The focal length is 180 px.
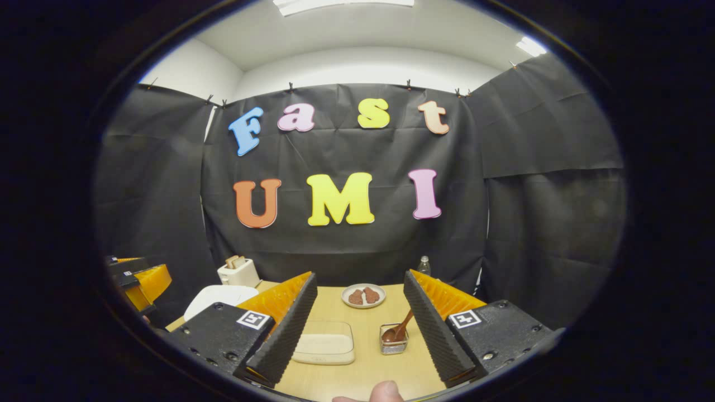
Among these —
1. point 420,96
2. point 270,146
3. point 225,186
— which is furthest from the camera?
point 420,96

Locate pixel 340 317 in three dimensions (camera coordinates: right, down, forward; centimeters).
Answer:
(-6.9, 50.1, 56.7)

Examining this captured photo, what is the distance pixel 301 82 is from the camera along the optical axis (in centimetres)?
102.2

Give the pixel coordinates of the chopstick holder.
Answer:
(396, 345)

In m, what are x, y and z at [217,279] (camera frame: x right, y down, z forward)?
(-0.884, 0.531, 0.762)

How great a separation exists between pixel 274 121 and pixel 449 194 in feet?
3.985

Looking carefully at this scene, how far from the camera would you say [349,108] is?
1.027m

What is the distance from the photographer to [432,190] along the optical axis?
0.988m

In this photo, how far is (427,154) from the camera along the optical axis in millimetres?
1028

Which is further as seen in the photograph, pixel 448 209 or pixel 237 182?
pixel 448 209

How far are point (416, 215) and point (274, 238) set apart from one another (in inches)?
32.03

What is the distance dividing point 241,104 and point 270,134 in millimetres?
398

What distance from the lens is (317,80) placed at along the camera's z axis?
3.442ft

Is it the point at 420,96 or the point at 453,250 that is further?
the point at 420,96

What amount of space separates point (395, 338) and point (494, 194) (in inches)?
41.91

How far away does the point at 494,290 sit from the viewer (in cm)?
75.9

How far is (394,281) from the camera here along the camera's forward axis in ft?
3.091

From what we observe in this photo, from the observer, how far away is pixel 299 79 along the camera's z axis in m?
1.019
